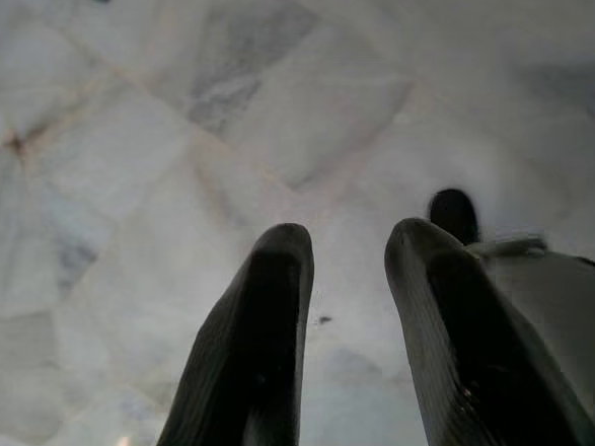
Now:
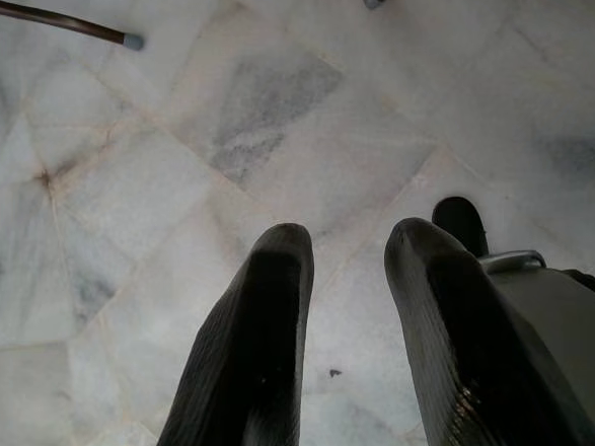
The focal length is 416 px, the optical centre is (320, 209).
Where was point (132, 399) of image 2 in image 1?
[122, 363]
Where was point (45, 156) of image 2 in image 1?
[13, 121]
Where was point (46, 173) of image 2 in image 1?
[16, 139]
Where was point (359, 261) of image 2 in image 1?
[344, 205]
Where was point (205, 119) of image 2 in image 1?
[179, 70]
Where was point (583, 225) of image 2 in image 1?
[566, 154]
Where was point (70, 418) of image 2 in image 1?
[60, 387]
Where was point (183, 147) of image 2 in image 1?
[158, 101]
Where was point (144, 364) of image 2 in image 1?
[132, 327]
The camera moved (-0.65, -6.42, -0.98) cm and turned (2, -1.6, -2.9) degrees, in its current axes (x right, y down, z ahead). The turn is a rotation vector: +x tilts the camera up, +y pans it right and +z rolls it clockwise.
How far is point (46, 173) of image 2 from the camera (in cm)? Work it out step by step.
Same point in image 1: (16, 139)
Lens distortion: small
Without the rotation = (16, 139) rotated by (-2, 1.6, 2.9) degrees = (39, 140)
Shift in y = 140 − 173 = -33 px
Pixels from centre = 140 − 209 = -69 px
Depth = (focal length × move down − pixels from centre × move ahead) ÷ shift = (416 × (-6.42) − (-69) × (-0.98)) ÷ (-33) = (-2670.72 − 67.62) ÷ (-33) = -2738.34 ÷ (-33) = 83.0 cm
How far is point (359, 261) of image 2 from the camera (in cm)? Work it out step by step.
Same point in image 1: (344, 205)
Lens distortion: small
Without the rotation = (344, 205) rotated by (-2, 1.6, 2.9) degrees = (355, 221)
Shift in y = 221 − 261 = -40 px
Pixels from centre = 221 − 209 = 12 px
Depth = (focal length × move down − pixels from centre × move ahead) ÷ shift = (416 × (-6.42) − 12 × (-0.98)) ÷ (-40) = (-2670.72 − (-11.76)) ÷ (-40) = -2658.96 ÷ (-40) = 66.5 cm
